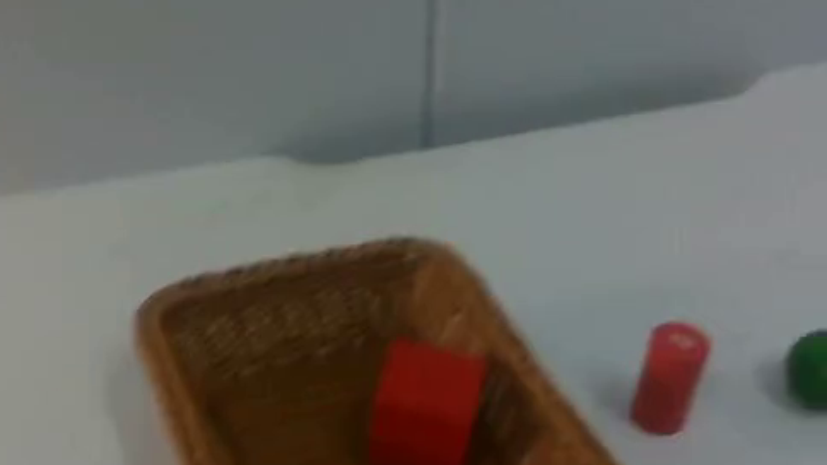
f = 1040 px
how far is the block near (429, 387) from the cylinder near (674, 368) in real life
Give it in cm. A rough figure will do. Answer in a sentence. The real-world distance between the cylinder near (674, 368) and the block near (429, 387) is approximately 13 cm.
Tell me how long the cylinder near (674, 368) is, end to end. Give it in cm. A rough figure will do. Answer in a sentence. A ruler laid along the cylinder near (674, 368) would read about 6 cm.
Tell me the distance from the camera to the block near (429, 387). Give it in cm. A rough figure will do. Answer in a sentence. From the lens, the block near (429, 387) is about 52 cm away.
